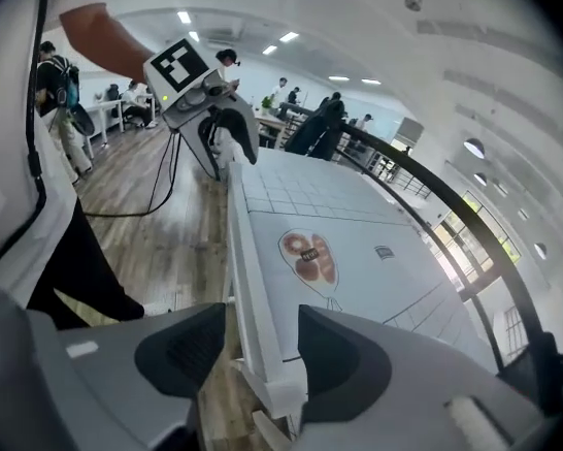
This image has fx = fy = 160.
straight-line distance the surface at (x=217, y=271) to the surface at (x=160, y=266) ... 40.0 centimeters.
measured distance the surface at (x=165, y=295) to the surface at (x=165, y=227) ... 58.7 centimeters.
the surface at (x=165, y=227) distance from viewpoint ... 107.2 centimeters.
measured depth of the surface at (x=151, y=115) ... 272.1 centimeters.
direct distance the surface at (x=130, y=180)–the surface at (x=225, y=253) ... 152.5 centimeters.
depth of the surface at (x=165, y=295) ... 74.2 centimeters.
